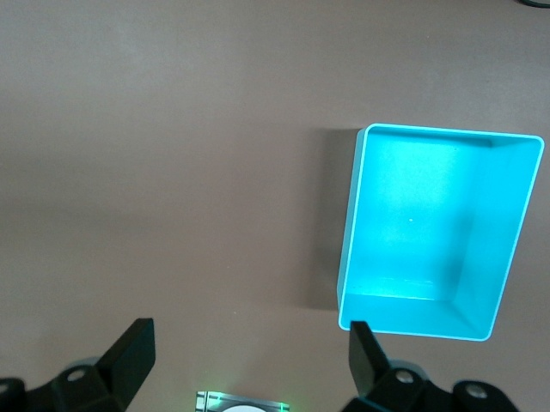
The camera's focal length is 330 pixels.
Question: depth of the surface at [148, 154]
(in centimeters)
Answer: 56.6cm.

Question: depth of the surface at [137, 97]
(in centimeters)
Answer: 54.2cm.

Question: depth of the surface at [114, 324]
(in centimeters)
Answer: 65.5cm.

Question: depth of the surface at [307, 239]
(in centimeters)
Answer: 59.4cm.

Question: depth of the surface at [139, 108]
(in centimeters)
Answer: 54.7cm.

